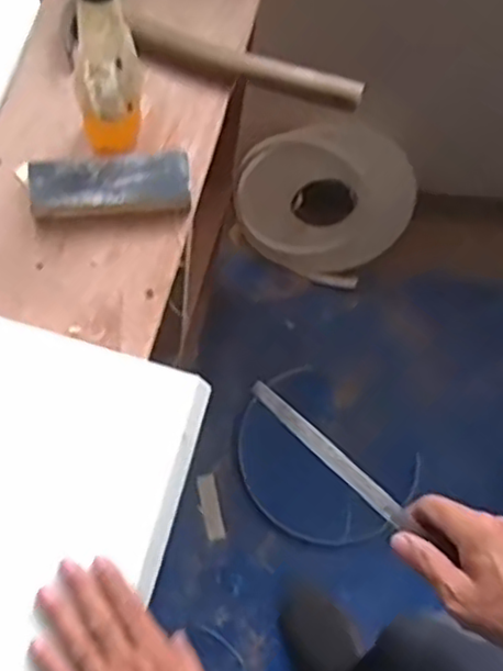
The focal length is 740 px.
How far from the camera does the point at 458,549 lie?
516 mm

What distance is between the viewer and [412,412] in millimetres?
1591

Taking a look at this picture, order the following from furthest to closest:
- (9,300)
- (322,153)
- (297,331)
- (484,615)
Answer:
1. (297,331)
2. (322,153)
3. (9,300)
4. (484,615)

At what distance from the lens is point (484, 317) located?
1.577 meters

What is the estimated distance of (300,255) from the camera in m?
1.511

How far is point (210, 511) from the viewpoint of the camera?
1360 mm

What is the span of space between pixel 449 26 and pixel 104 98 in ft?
3.479

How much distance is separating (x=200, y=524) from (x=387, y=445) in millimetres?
473

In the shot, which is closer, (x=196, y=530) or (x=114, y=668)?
(x=114, y=668)

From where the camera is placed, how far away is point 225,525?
1359 millimetres

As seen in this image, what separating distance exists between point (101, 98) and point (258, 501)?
0.946 metres

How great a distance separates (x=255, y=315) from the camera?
1.514 m

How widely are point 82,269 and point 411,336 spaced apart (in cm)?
106.1

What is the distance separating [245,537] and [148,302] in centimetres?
83.5

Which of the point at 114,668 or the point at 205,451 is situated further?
the point at 205,451

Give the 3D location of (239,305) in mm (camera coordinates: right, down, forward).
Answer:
(-25, -60, 1498)

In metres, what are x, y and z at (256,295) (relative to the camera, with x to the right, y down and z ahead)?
(0.008, -0.080, 1.511)

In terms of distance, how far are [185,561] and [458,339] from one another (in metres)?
0.719

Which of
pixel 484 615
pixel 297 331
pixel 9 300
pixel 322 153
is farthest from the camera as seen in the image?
pixel 297 331

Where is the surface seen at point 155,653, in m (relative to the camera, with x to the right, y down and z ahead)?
(-0.066, 0.217, 0.501)

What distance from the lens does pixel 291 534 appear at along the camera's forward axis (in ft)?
4.495

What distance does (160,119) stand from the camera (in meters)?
0.699

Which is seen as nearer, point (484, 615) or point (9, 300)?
point (484, 615)
